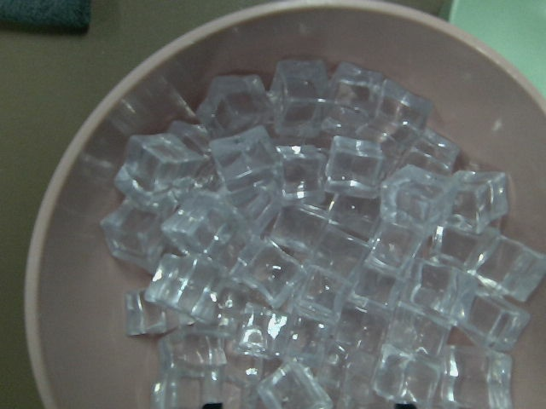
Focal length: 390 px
Compared with the spot at pixel (164, 93), the spot at pixel (45, 165) is farther from the lens by 7.2 cm.
distance from the spot at pixel (164, 93) to the spot at pixel (304, 171) is roughly 6.7 cm
From the viewpoint of this photo, the spot at pixel (490, 301) is 17.0 cm away.
The z-distance from the camera to the spot at pixel (304, 171) is 17.1 cm.
The depth of the spot at pixel (380, 303) is 17.8 cm.
The spot at pixel (212, 207) appears at a camera distance of 16.2 cm.
Relative to the camera, the spot at pixel (170, 248) sits at a depth of 16.2 cm.
